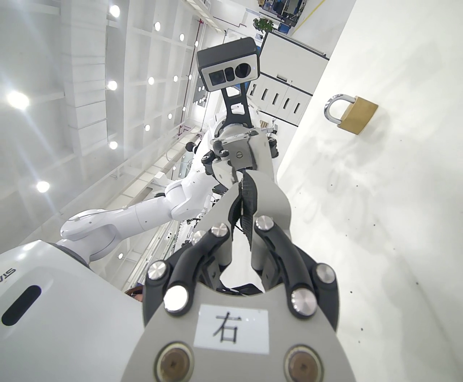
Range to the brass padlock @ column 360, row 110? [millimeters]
That's 226 mm.

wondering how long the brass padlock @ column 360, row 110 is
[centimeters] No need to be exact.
Roughly 6 cm at its longest.

